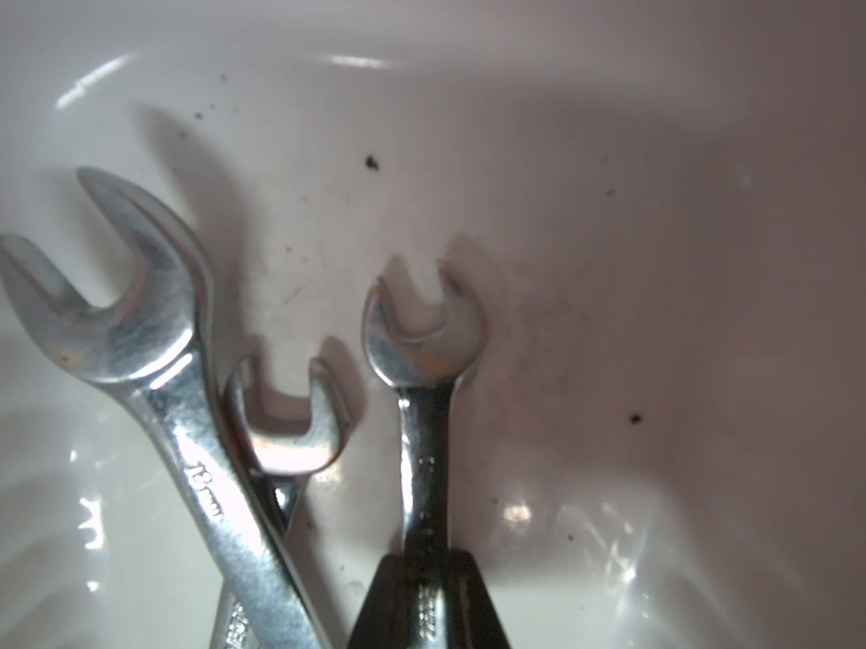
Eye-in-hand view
gripper-frame offset to the wrench at (135, 346): 2.1 in to the left / 2.2 in up / 0.1 in forward
